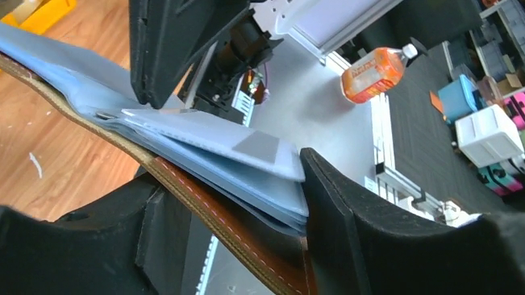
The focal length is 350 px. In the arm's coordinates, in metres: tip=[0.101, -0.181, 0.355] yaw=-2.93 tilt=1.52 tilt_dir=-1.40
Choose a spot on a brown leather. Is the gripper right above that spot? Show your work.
Brown leather: pixel (269, 252)
Where the gripper would land: (67, 270)
Error right in the picture ≈ -0.007 m (measured in the arm's xy plane; from this camera angle, the point appears right of the landing spot)
Error up in the picture ≈ -0.048 m (measured in the arm's xy plane; from this camera angle, the point appears above the landing spot)
Picture right, in the arm's axes = (cos(yaw), sin(yaw)) = (cos(-2.93), sin(-2.93)) = (-0.978, -0.210)
Picture up, in the arm's axes = (-sin(yaw), cos(yaw)) = (0.210, -0.978)
Move = error right * picture right + error up * picture up = -0.007 * (-0.978, -0.210) + (-0.048) * (0.210, -0.978) = (-0.003, 0.048) m
New position = tip + move = (0.101, -0.181) + (-0.003, 0.048) = (0.098, -0.133) m
Length of the move = sqrt((-0.003)^2 + 0.048^2) = 0.048 m
Lined up (within 0.02 m)? 0.048 >= 0.02, so no
